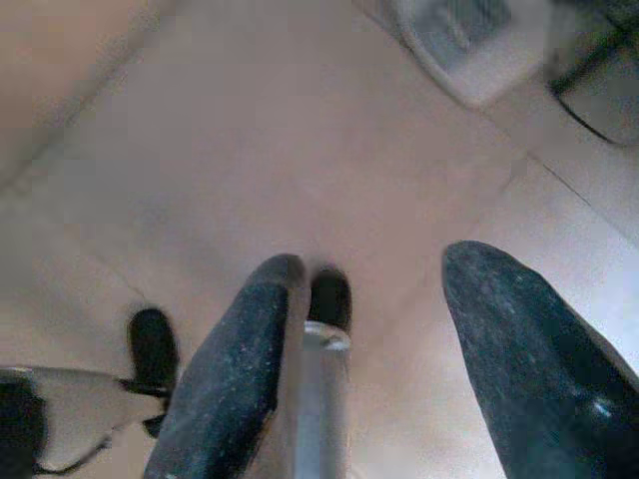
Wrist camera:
Query: Tell me if the spot at pixel (517, 172) is nearer to the camera than 450 mm. Reply YES or NO.
Result: NO
Query: Tell me if the spot at pixel (526, 278) is nearer to the camera than 40 mm. Reply YES or NO.
Result: NO
Query: Tell me if the spot at pixel (283, 275) is nearer to the camera than 200 mm. Reply YES or NO.
Result: YES
